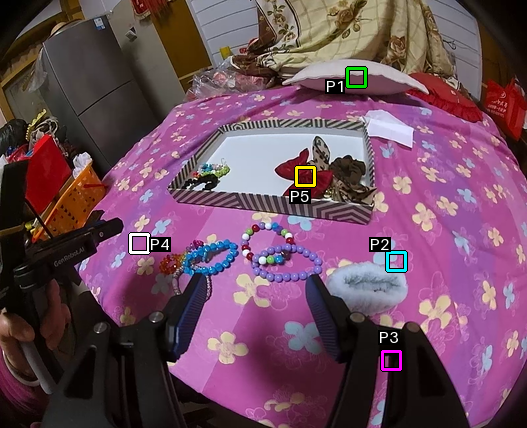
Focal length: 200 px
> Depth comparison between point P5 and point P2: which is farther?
Point P5
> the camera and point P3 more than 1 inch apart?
Yes
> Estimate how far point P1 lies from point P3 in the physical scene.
About 23.9 inches
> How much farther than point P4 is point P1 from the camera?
About 2.3 inches
